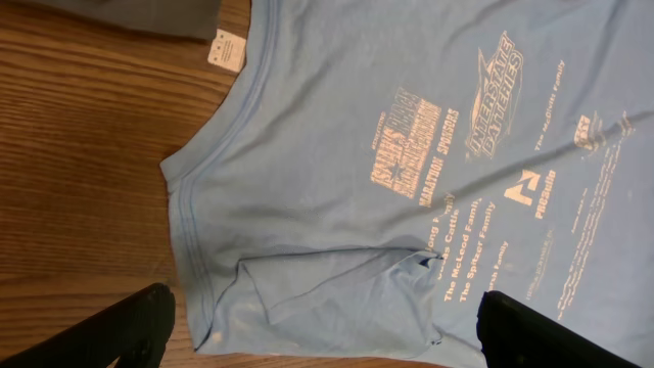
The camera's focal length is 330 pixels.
Q: The spot at (18, 319) is less than 10 centimetres from camera, true?
A: No
Q: Checking: how far is the spot at (133, 230) from the spot at (512, 194)?
A: 36.2 centimetres
Q: Let me know the depth of the spot at (332, 119).
A: 28.4 centimetres
Q: How far from the camera would you say the spot at (190, 228) is?
A: 25.9 centimetres
Q: The spot at (512, 194) and the spot at (87, 169): which one is nearer to the camera?
A: The spot at (87, 169)
